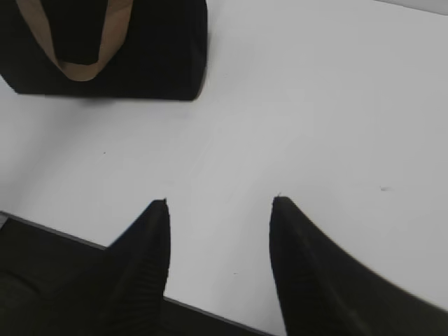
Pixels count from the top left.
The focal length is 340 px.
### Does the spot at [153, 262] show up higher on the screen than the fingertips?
No.

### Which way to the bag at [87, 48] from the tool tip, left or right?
It's left for the bag at [87, 48].

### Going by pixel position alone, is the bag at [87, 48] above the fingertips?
Yes.

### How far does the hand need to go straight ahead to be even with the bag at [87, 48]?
I'd say 31.8 cm.

